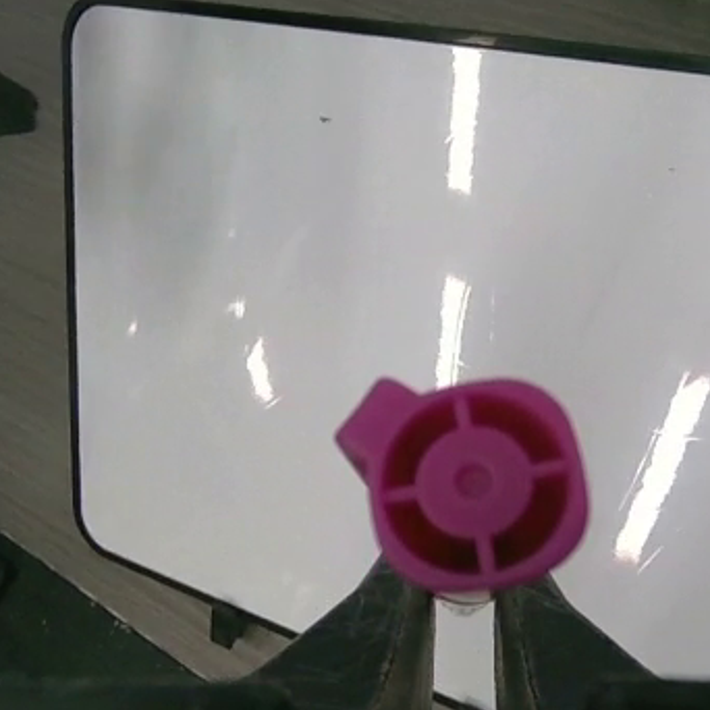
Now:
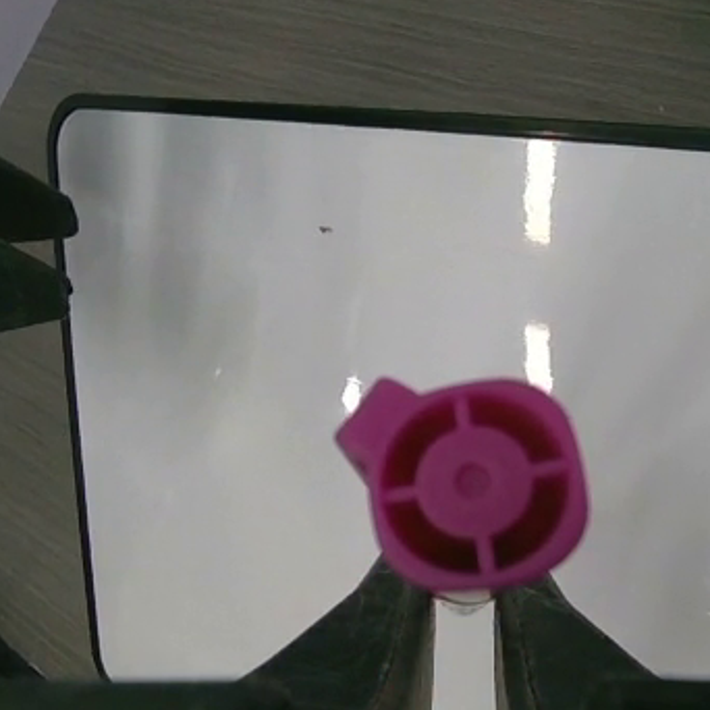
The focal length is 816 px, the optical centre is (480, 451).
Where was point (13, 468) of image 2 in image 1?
out of view
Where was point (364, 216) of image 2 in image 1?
[358, 110]
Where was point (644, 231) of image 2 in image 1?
[583, 127]
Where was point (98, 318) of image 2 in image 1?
[102, 197]
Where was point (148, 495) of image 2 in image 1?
[141, 357]
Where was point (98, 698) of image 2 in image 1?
on the gripper
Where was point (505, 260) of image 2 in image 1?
[474, 148]
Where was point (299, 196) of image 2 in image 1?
[302, 91]
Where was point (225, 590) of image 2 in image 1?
[210, 440]
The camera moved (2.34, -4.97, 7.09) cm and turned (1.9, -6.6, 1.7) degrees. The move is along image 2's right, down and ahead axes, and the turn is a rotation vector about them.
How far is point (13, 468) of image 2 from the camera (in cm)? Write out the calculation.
Match in image 1: out of view, so can't triangulate
Depth ≈ 53.5 cm
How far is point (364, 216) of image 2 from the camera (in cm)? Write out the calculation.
Match in image 1: (358, 110)
Lens distortion: small
Corrected for the turn = (358, 110) rotated by (-1.9, 6.6, -1.7) degrees = (444, 147)
Shift in x = 444 - 364 = 80 px
Pixels from centre = 444 - 480 = -36 px
Depth = (focal length × move right - pixels from centre × move ahead) / shift = (816 × 2.34 - (-36) × 7.09) / 80 = (1909.44 - (-255.24)) / 80 = 2164.68 / 80 = 27.1 cm
